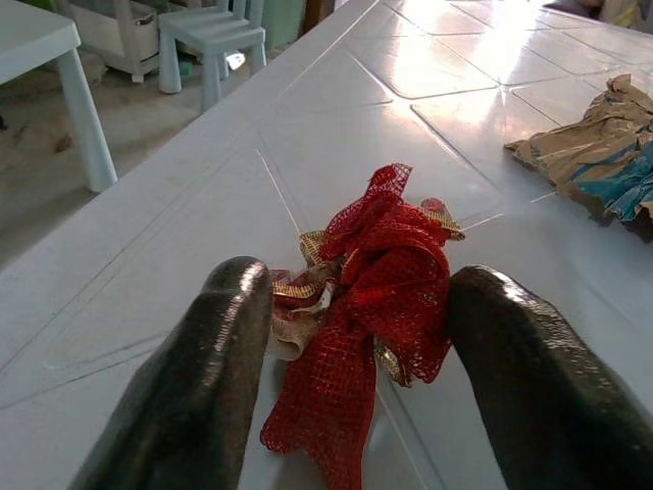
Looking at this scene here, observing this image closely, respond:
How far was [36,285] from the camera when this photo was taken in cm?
12.8

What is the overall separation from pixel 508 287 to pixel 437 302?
1.8 cm

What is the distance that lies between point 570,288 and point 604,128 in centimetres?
12.1

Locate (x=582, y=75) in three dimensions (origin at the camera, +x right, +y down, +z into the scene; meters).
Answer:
(0.256, -0.175, 0.420)

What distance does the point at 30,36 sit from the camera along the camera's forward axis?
852 mm

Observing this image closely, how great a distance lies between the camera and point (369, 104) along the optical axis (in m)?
0.275

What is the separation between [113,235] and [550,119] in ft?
1.005

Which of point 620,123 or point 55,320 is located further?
point 620,123

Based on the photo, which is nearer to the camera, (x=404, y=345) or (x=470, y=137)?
(x=404, y=345)

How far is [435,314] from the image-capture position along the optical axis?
0.315ft

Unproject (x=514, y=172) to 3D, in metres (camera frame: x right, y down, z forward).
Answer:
(0.105, -0.043, 0.236)

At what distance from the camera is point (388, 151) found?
23.1 centimetres

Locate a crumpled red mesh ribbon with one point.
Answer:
(372, 296)

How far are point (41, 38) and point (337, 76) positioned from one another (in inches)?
34.17

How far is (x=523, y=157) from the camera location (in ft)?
0.807

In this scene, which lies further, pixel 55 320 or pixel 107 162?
pixel 107 162

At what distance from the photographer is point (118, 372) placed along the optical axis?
0.113 meters

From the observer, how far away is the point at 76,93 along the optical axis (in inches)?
37.02
